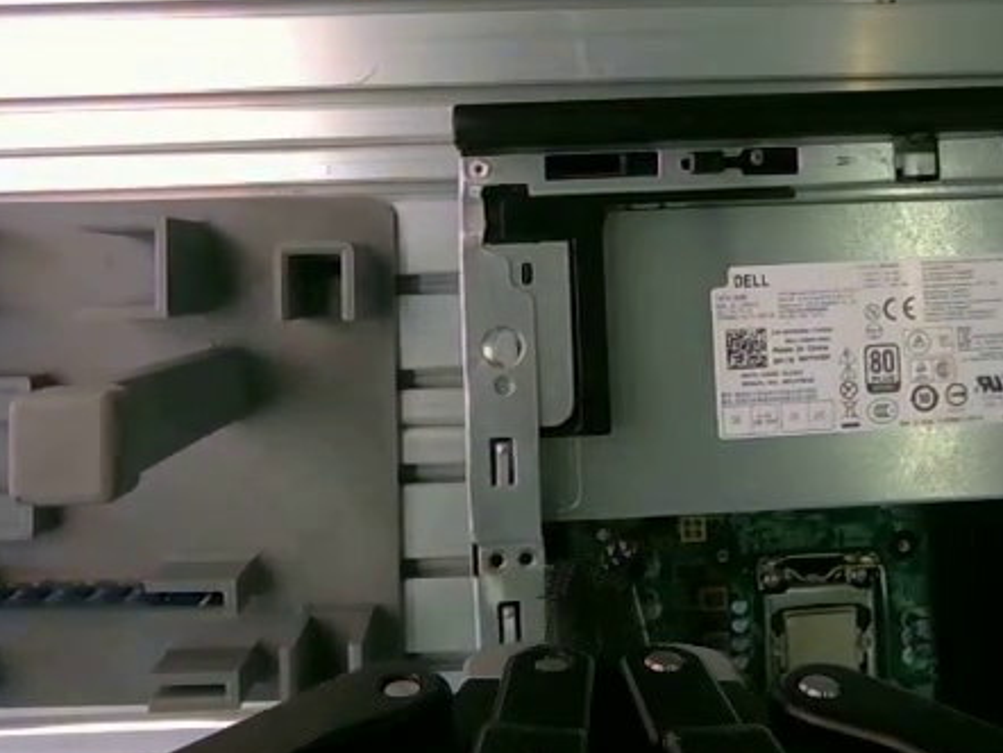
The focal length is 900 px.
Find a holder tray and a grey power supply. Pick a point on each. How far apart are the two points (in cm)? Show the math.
Holder tray: at (105, 441), depth ≈ 23.2 cm
Grey power supply: at (806, 354), depth ≈ 22.3 cm
Offset across the image ≈ 18.1 cm
Depth offset = 23.2 - 22.3 = 0.9 cm
Total distance = sqrt(offset across the image^2 + depth offset^2) = sqrt(18.1^2 + 0.9^2) = 18.1 cm
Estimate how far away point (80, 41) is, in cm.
37.8
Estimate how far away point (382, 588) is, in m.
0.371
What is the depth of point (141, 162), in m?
0.377
